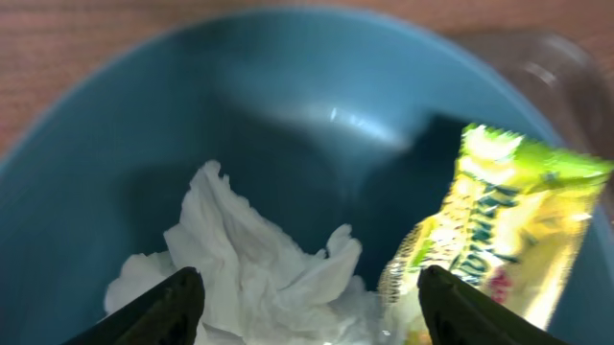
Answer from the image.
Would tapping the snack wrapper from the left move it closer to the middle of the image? no
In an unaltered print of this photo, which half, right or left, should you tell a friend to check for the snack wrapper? right
